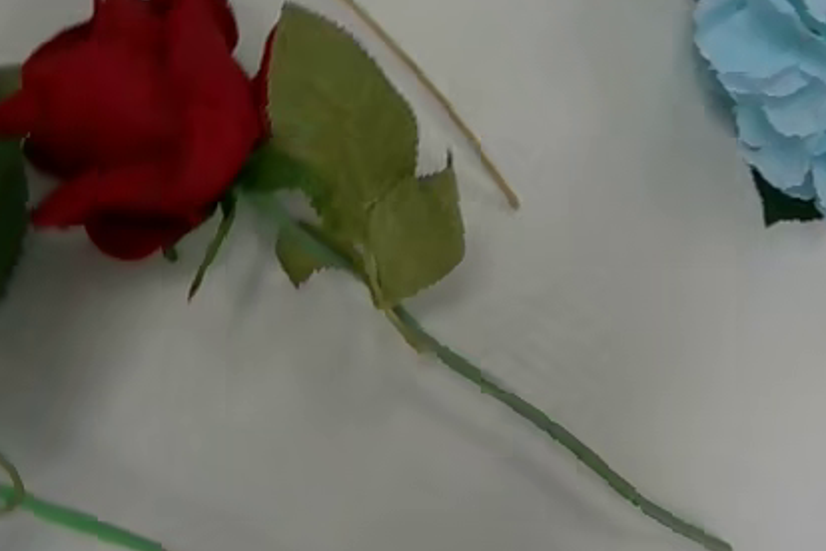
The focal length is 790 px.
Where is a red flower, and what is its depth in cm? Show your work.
Pixel: (142, 106)
Endpoints: (43, 226), (228, 4)
Size in pixels = sqrt((228 - 43)**2 + (226 - 4)**2) = 289 px
Actual size ~ 8.3 cm
Distance from the camera = focal length * actual size / size in pixels = 790 * 8.3 / 289 = 22.7 cm
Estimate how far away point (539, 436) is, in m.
0.300
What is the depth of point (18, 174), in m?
0.228
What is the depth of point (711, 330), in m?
0.344
